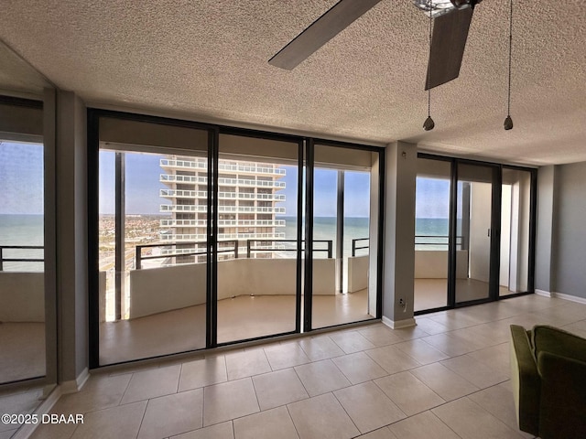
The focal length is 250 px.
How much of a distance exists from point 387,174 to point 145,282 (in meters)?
3.31

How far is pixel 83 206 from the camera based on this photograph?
221 centimetres

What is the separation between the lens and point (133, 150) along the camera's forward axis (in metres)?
2.48

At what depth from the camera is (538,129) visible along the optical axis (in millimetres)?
2697

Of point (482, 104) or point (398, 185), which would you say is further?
point (398, 185)

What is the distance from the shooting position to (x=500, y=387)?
215 centimetres

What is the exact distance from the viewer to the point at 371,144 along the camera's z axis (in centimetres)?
331

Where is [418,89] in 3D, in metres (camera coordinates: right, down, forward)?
(0.95, -0.98, 1.88)

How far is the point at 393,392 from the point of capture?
2072 millimetres

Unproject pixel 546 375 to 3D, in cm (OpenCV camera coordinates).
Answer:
(150, 92, 147)

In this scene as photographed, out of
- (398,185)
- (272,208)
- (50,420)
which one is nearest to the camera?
(50,420)

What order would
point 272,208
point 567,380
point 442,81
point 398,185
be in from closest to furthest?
point 442,81 < point 567,380 < point 398,185 < point 272,208

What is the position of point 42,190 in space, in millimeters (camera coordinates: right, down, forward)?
(-1923, -221, 1913)

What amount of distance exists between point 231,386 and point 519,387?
2.07 m

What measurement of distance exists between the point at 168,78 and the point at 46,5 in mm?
692

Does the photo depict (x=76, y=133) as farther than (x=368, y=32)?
Yes

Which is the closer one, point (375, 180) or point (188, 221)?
point (188, 221)

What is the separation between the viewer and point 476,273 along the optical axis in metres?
4.51

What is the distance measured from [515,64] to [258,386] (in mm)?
2975

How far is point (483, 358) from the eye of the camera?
2598mm

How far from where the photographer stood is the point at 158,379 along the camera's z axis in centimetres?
222

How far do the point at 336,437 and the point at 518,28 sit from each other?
257 centimetres

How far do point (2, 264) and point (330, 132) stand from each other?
2996 mm
